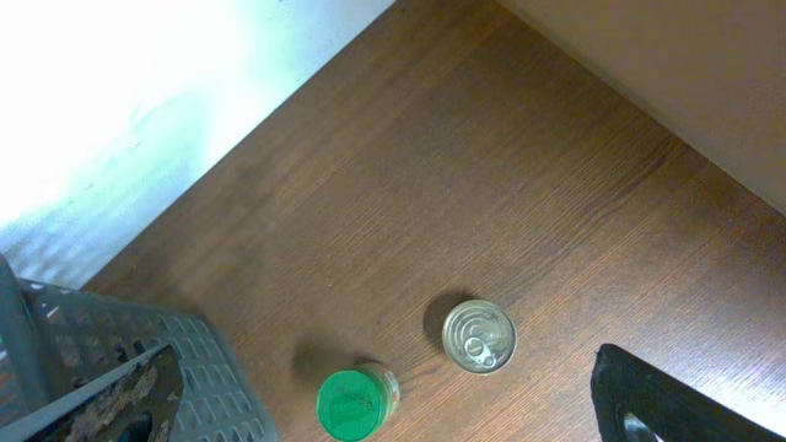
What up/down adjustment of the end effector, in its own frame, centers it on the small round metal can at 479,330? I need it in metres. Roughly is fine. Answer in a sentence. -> The up/down offset of the small round metal can at 479,330 from the tool axis, in the end effector's frame, is 0.21 m down.
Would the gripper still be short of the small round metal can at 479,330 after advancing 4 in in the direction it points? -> Yes
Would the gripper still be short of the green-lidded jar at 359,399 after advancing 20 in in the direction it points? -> No
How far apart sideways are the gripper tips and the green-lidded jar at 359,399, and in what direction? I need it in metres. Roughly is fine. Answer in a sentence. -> Compared with the fingertips, the green-lidded jar at 359,399 sits off to the side by 0.03 m left.
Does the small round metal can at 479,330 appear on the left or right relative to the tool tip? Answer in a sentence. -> Compared with the jaws, the small round metal can at 479,330 is off to the right.
